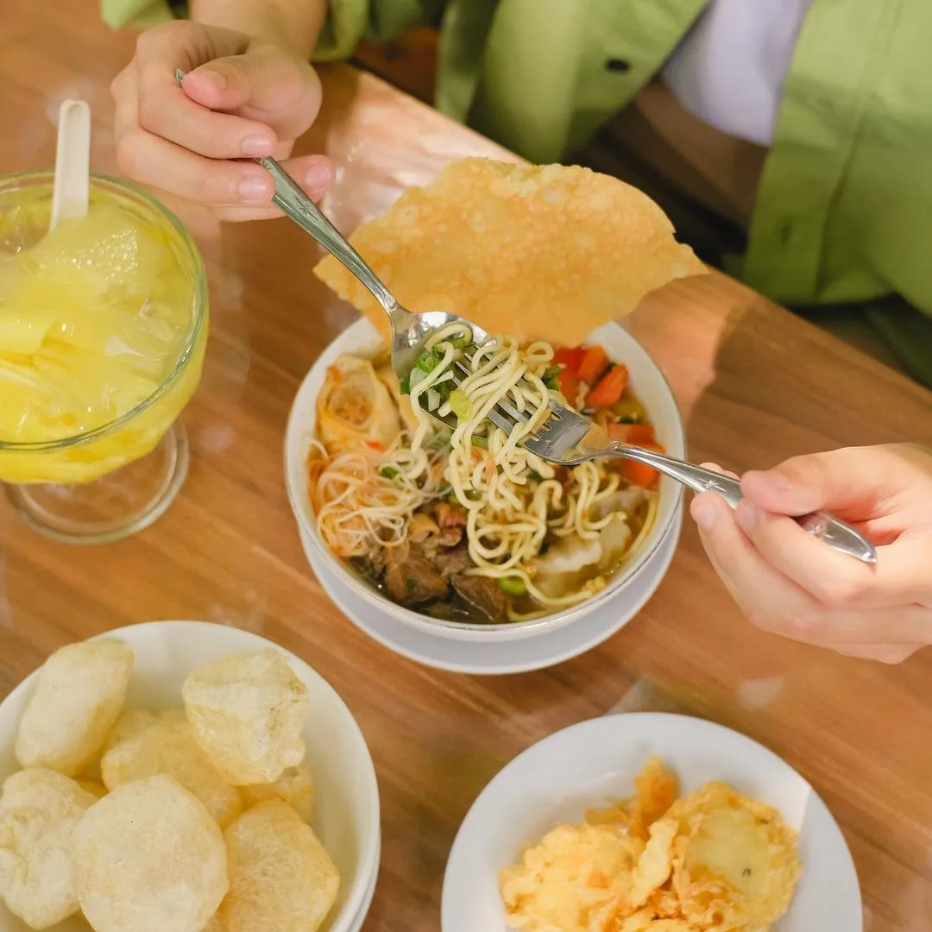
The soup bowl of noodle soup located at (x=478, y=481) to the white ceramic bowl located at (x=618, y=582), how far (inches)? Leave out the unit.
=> 2.9
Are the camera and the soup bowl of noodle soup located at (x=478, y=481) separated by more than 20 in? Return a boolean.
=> true
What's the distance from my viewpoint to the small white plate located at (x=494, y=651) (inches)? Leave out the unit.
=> 23.8
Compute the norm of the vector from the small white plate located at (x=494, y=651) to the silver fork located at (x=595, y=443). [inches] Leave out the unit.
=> 3.8
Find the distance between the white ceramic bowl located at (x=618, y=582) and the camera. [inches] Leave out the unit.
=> 23.0
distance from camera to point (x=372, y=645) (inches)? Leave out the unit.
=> 24.6
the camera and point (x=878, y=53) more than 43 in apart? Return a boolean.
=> false
